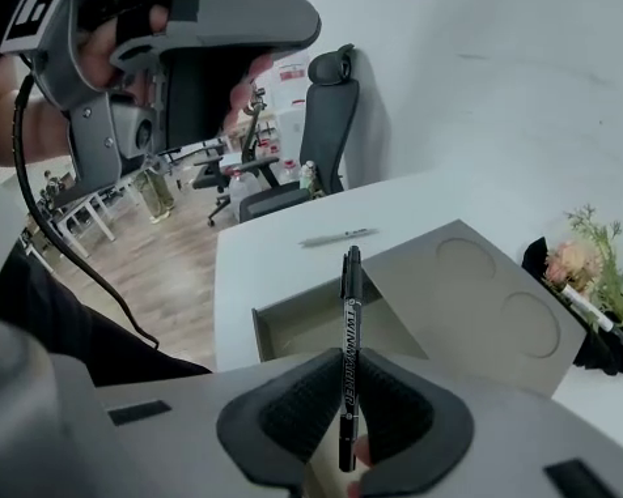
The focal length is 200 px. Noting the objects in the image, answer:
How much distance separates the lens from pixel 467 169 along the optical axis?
381 mm

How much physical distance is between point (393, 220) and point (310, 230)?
0.530ft

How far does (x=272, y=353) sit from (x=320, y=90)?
1109mm

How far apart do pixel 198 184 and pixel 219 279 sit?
1.702 meters

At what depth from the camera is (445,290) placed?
183 millimetres

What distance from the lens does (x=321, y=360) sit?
0.311 feet

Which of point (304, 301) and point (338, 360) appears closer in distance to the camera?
point (338, 360)

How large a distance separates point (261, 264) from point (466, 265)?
0.312 m

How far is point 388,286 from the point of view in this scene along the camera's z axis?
0.205m

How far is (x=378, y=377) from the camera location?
79mm

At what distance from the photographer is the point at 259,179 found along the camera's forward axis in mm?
1679

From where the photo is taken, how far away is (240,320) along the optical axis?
269 mm

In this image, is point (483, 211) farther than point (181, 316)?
No

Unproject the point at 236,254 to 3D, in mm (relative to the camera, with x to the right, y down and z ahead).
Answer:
(-143, 10, 372)

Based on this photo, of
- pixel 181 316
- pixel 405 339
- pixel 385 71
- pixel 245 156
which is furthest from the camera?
pixel 245 156

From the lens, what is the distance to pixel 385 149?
712 mm

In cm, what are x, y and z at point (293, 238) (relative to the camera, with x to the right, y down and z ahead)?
(-3.3, -2.0, 37.2)
